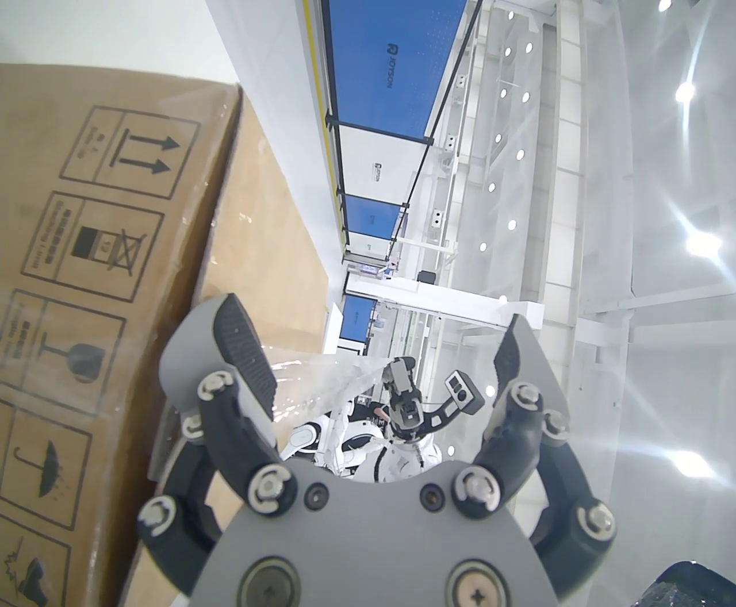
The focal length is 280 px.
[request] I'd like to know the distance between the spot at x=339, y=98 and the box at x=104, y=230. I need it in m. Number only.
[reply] 3.17
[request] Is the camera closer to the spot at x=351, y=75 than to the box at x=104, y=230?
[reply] No.
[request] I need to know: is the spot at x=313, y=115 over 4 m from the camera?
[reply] No.
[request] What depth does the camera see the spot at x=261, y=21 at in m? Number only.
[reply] 1.31
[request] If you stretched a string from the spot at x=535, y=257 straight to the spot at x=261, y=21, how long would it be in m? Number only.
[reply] 9.15
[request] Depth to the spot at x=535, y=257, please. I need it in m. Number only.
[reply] 8.52
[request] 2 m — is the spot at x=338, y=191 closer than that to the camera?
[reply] No.
